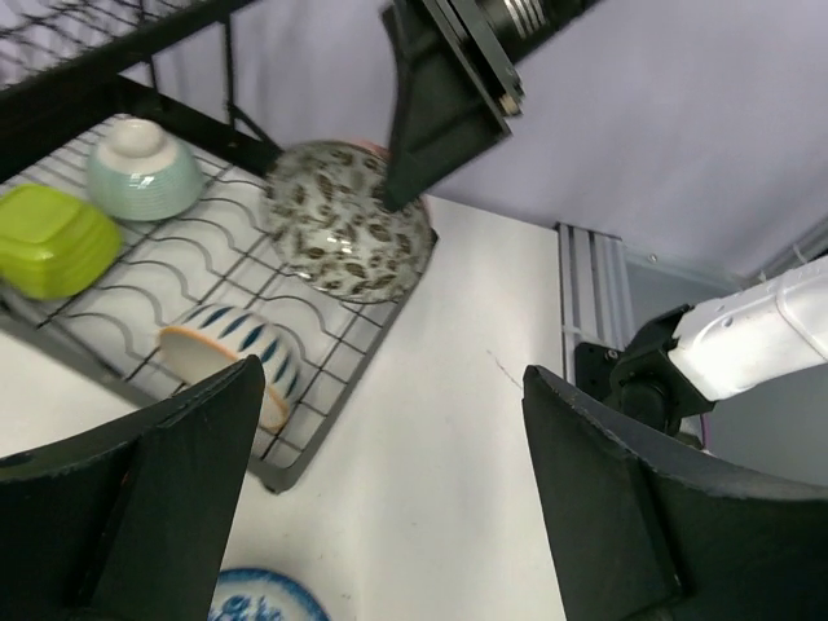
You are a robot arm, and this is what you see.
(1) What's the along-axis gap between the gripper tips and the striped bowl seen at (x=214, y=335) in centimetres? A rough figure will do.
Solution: Still 12 cm.
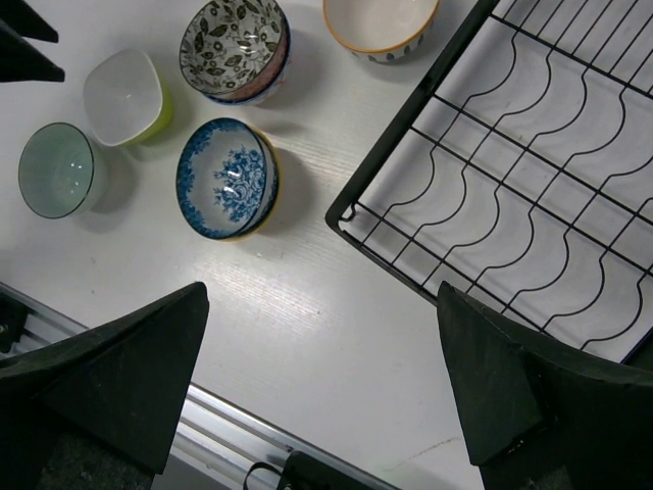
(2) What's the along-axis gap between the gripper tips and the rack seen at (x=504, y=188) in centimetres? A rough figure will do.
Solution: Still 20 cm.
